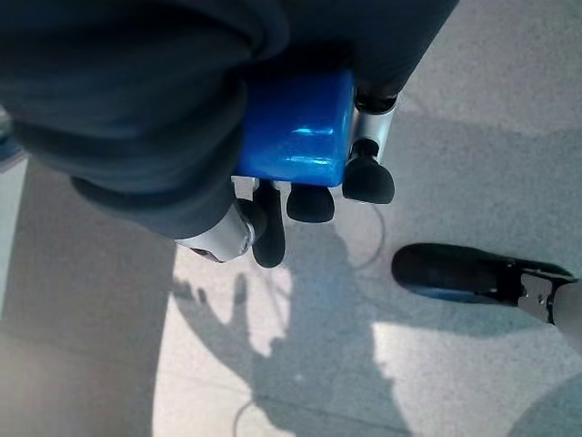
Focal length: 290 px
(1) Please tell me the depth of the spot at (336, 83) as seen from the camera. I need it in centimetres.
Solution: 9 cm.
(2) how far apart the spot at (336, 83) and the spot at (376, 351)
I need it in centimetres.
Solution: 39 cm.
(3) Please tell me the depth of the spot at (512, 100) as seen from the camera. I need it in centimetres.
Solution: 38 cm.
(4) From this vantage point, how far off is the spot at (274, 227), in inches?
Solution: 5 in.
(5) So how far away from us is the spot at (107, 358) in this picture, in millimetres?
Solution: 473 mm.
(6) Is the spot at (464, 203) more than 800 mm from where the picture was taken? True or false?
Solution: False.
